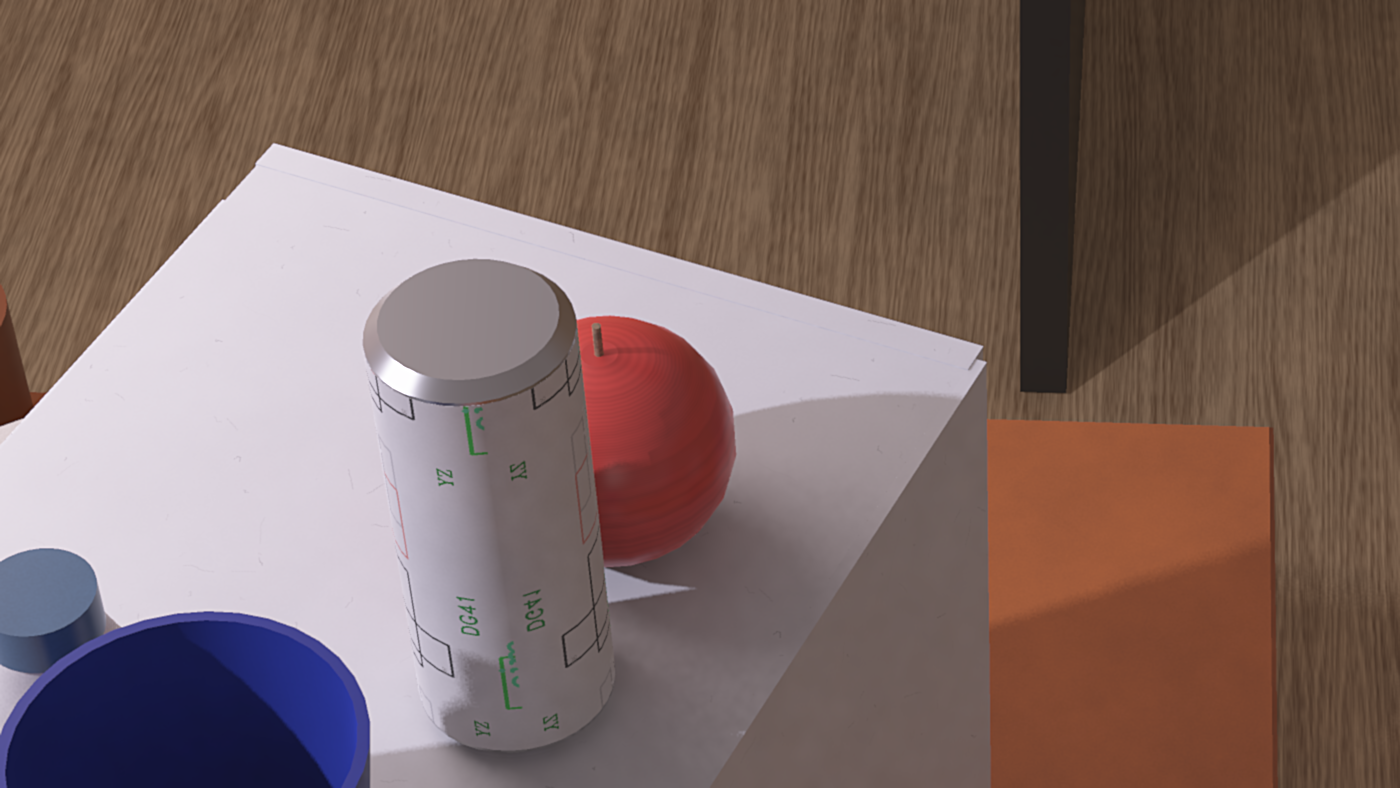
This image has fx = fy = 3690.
Operator: Find the distance between the spot at pixel (1158, 99) and the camera. Reply in plain English.
Robot: Along the camera's viewing axis, the spot at pixel (1158, 99) is 2.98 m out.
Operator: Checking: how far is the spot at pixel (10, 374) from the can at (492, 502)? Reply in plain English.
Robot: Going straight from the spot at pixel (10, 374) to the can at (492, 502) covers 0.65 m.
Operator: What depth would a depth sensor at the camera report for the spot at pixel (415, 464)? Reply in plain English.
Robot: The spot at pixel (415, 464) lies at roughly 0.91 m from the camera.
Operator: I wonder if the can at (492, 502) is further away from the camera than the spot at pixel (10, 374). (yes/no)
Robot: no
Operator: From where this photo was taken, how far away is the spot at pixel (10, 338)? Reply in plain English.
Robot: The spot at pixel (10, 338) has a depth from the camera of 1.51 m.
Operator: Which sits closer to the camera, the spot at pixel (905, 7) or the spot at pixel (112, 351), in this frame? Reply in plain English.
Robot: Weighing the spot at pixel (905, 7) against the spot at pixel (112, 351) for camera distance, the nearer is the spot at pixel (112, 351).
Operator: How far is the spot at pixel (409, 323) from me, looking through this camera? Reply in plain English.
Robot: In this image, the depth of the spot at pixel (409, 323) is roughly 0.91 m.
Operator: Tell me the distance between the spot at pixel (112, 351) and the spot at pixel (409, 323). Reply in plain English.
Robot: The distance from the spot at pixel (112, 351) to the spot at pixel (409, 323) is 0.23 m.
